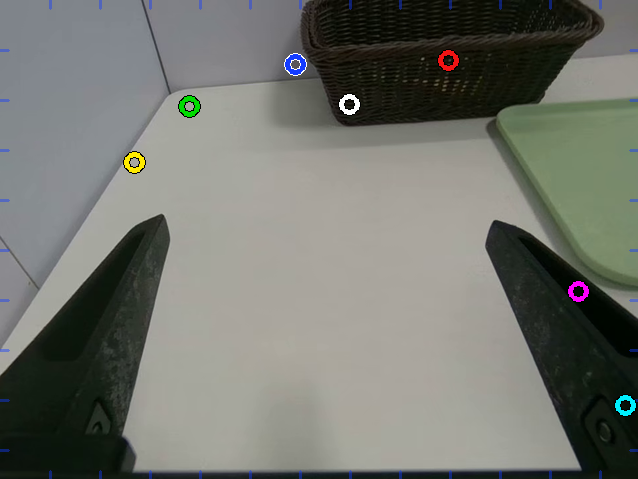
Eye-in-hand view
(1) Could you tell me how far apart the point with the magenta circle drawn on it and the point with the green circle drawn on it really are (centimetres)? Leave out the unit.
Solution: 59.6
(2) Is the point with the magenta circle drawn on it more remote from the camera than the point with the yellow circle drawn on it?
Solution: No.
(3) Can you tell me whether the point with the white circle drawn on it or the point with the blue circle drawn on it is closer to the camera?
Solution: point with the white circle drawn on it
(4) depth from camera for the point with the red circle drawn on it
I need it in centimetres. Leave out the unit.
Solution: 43.5
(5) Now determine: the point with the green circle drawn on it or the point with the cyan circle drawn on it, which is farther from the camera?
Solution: point with the green circle drawn on it
